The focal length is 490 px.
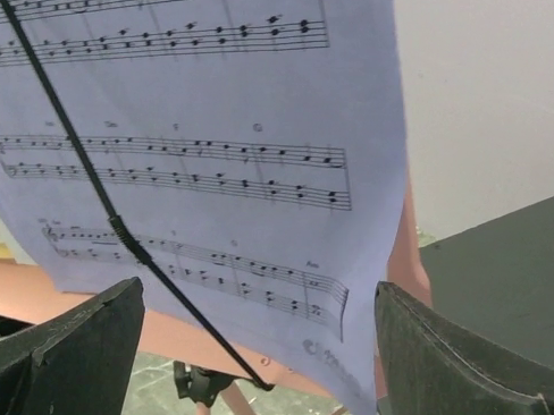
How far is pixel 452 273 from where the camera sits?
0.390m

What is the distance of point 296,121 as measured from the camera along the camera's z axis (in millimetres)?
143

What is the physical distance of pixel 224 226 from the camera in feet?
0.603

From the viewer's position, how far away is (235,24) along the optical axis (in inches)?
5.31

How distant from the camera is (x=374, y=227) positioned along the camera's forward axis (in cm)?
14.9

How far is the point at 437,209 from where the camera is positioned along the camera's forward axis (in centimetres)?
77.5

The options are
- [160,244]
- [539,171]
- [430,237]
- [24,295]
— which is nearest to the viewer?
[160,244]

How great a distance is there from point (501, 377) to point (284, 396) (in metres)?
0.650

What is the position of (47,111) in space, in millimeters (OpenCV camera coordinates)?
(-89, -37, 190)

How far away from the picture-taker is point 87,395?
0.102 metres

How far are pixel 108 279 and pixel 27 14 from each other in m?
0.133

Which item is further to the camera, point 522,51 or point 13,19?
point 522,51

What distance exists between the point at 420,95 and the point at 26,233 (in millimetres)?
554

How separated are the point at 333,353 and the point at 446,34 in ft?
1.642

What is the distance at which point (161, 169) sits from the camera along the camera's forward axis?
0.182 metres

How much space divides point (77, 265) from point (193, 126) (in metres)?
0.131

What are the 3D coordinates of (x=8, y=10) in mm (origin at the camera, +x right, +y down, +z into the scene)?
(-85, -62, 156)

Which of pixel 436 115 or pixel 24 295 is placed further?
pixel 436 115

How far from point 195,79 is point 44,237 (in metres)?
0.145

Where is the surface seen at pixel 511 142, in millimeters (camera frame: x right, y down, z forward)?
(278, -77, 587)

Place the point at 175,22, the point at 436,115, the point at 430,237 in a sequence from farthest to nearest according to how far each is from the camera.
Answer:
the point at 430,237, the point at 436,115, the point at 175,22

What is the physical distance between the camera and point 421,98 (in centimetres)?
67.3

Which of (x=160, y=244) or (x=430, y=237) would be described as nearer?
(x=160, y=244)
